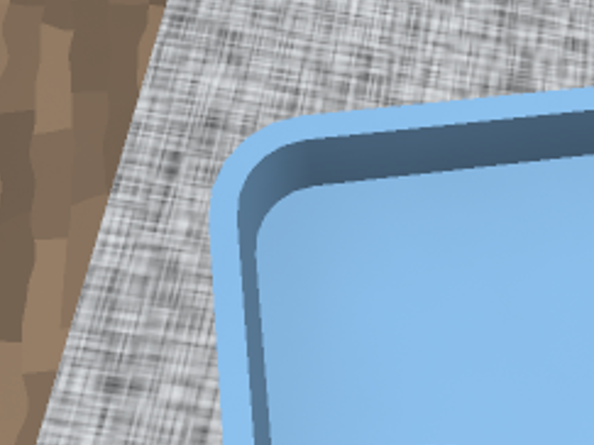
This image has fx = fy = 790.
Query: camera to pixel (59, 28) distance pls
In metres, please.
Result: 0.269
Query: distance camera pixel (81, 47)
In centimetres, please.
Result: 26.7
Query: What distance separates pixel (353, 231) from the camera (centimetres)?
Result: 23.8
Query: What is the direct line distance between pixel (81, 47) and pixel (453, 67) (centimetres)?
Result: 11.9
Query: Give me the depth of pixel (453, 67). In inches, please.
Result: 10.0
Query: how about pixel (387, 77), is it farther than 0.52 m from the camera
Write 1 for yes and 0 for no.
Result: 0
